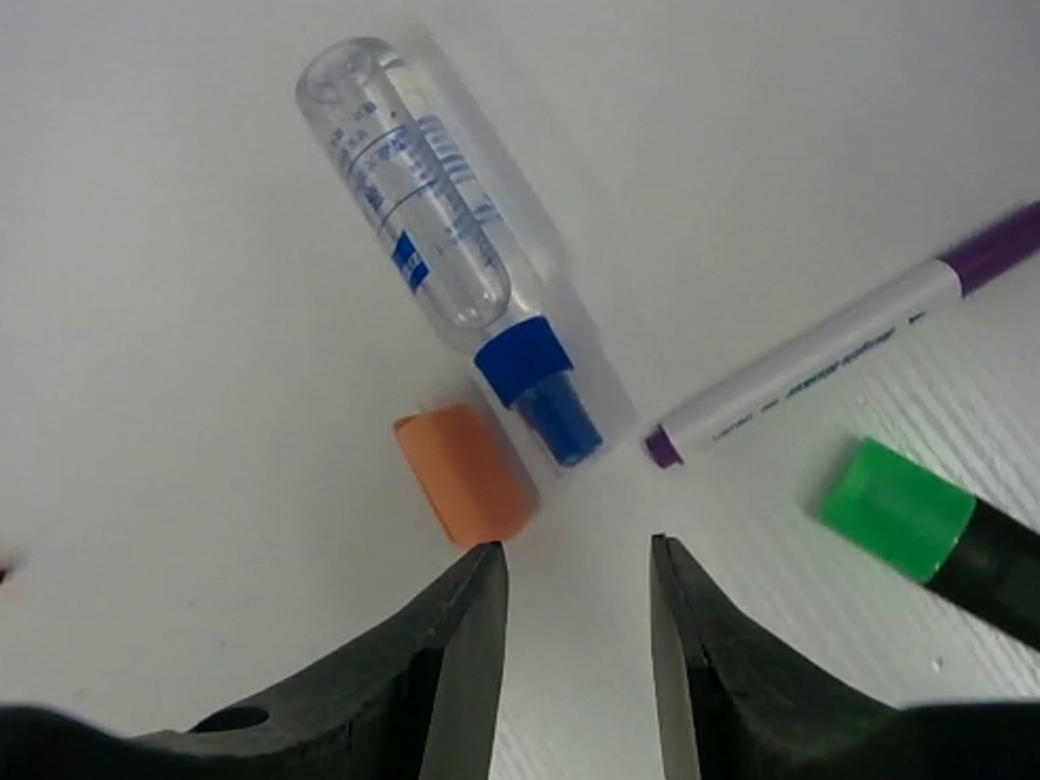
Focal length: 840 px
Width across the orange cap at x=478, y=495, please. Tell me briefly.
The true width of the orange cap at x=478, y=495 is 2.5 cm.

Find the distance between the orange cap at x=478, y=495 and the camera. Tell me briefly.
The distance from the camera to the orange cap at x=478, y=495 is 22.6 cm.

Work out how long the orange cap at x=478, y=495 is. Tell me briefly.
The longest measurement of the orange cap at x=478, y=495 is around 4.0 cm.

